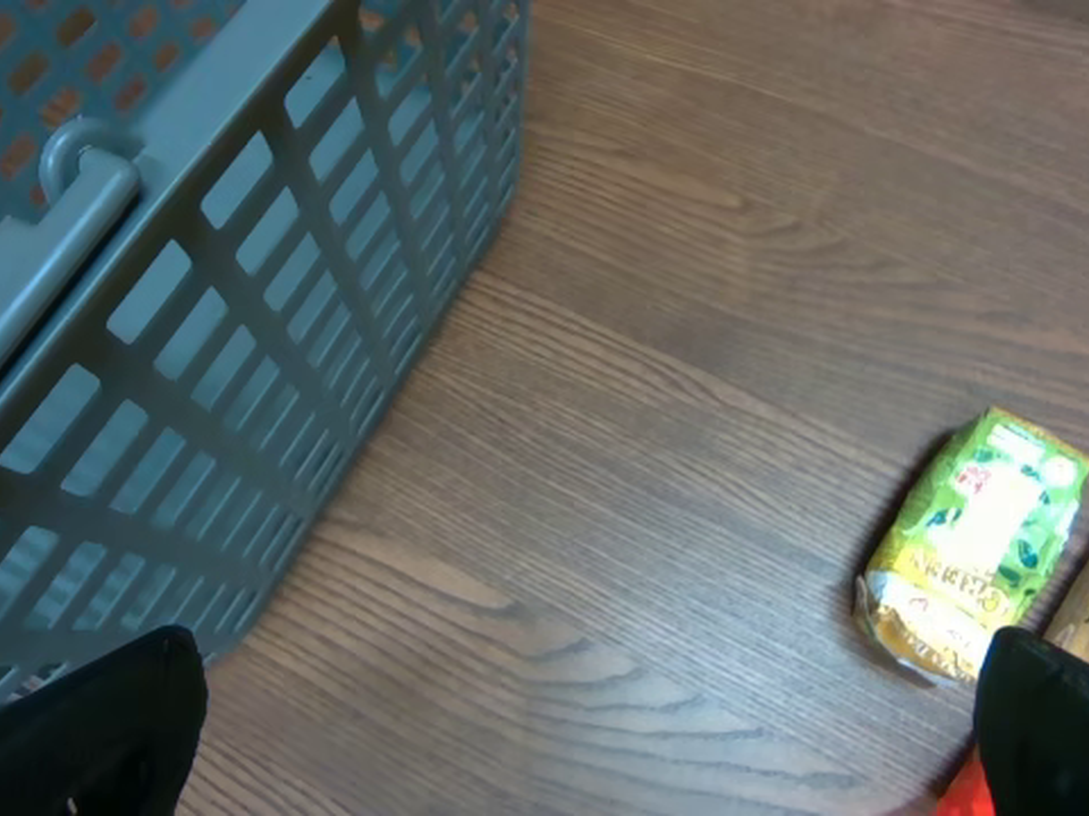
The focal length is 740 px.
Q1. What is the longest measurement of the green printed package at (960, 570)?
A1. I'd say 5.4 in.

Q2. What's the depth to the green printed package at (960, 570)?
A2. Estimated at 13.7 in.

